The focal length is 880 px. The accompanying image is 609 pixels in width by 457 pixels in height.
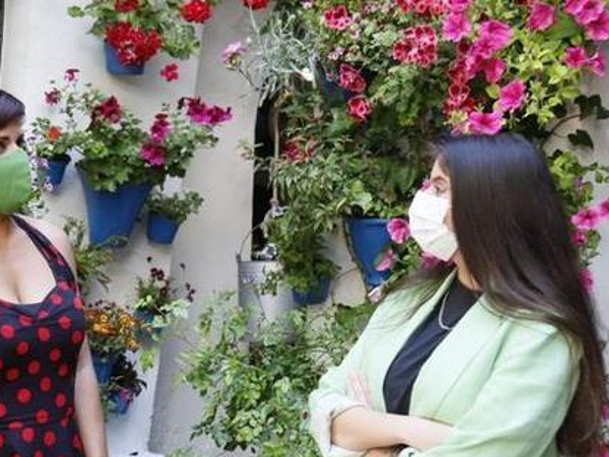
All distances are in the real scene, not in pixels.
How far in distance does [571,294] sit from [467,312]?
0.57ft

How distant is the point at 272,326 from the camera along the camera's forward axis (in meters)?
2.79

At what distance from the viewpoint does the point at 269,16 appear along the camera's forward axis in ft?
10.6

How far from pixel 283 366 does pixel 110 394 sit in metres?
0.57

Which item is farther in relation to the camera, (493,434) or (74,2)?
(74,2)

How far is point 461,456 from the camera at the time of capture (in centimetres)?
140

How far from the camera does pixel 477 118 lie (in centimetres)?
242

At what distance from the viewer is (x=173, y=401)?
3.23 metres

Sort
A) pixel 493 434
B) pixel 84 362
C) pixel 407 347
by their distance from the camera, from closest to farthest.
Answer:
pixel 493 434 < pixel 407 347 < pixel 84 362

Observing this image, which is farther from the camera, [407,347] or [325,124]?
[325,124]

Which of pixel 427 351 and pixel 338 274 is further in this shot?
pixel 338 274

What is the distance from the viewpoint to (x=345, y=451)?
161cm

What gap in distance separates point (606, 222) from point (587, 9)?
58 cm

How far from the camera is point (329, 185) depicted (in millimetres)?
2812

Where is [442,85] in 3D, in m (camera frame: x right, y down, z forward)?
(0.40, -0.41, 2.64)

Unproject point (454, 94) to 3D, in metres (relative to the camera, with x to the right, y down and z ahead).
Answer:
(0.41, -0.38, 2.55)

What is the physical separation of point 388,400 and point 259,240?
195 centimetres

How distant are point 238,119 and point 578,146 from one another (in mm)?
1299

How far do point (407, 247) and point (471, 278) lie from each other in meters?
1.03

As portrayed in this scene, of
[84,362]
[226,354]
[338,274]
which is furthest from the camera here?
[338,274]

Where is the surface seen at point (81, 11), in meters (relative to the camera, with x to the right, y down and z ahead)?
(-0.72, -0.70, 2.76)

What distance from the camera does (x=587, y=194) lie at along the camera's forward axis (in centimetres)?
246

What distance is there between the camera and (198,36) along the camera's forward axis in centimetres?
314
